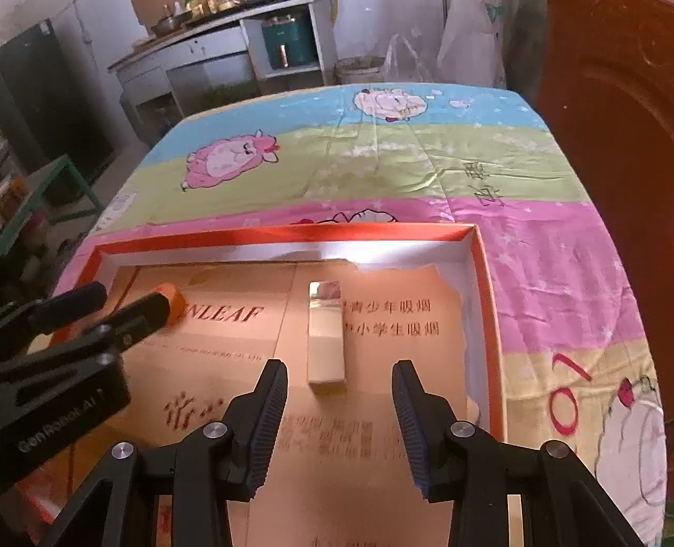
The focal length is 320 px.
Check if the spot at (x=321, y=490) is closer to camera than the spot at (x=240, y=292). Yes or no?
yes
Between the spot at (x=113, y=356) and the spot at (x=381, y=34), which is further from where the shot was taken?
the spot at (x=381, y=34)
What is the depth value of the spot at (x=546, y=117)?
25.5 inches
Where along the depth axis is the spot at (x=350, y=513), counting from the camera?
4.6 inches
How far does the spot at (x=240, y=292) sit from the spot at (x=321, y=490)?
5.2 inches
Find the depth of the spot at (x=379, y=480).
4.9 inches
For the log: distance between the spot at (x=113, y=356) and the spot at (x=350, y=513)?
4.7 inches
